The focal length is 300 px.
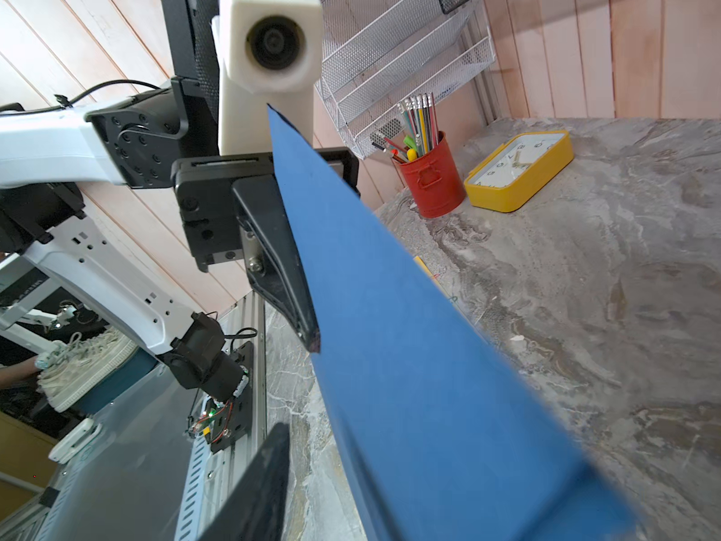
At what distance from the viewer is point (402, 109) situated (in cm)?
54.7

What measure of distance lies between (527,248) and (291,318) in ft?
1.286

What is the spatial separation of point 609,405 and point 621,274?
0.454 ft

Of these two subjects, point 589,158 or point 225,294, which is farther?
point 225,294

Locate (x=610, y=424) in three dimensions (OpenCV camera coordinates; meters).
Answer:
(0.197, 0.113, 0.248)

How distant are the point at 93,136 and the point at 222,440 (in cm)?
40.4

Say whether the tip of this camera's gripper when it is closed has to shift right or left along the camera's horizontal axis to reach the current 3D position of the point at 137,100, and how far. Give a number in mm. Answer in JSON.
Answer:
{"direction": "left", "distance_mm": 163}

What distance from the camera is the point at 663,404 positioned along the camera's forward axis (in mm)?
241

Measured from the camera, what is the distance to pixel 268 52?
113 millimetres

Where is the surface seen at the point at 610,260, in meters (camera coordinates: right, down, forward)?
(0.273, -0.011, 0.342)

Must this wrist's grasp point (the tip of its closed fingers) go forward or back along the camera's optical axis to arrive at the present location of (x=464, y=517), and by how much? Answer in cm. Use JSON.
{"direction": "back", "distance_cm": 3.7}

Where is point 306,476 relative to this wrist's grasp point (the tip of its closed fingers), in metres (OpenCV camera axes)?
(-0.061, 0.176, 0.258)

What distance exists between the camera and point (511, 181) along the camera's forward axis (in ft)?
1.531

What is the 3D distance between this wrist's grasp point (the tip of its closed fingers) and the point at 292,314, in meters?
0.044

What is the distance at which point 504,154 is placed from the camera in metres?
0.533

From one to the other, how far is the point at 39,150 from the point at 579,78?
0.746 m

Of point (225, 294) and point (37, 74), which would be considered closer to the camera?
point (37, 74)

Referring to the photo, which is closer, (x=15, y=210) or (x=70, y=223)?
(x=15, y=210)

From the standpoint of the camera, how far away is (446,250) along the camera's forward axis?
0.502 metres

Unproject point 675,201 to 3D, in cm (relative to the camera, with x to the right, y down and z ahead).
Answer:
(34.9, -7.2, 34.9)

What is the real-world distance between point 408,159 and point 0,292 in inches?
38.07

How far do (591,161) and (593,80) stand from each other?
0.153 m

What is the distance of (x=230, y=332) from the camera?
707 millimetres

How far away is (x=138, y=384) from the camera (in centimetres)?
78.3

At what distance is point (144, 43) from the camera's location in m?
0.548

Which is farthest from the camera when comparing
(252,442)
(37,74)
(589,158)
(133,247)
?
(133,247)

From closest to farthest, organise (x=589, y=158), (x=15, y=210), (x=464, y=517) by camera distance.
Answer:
1. (x=464, y=517)
2. (x=15, y=210)
3. (x=589, y=158)
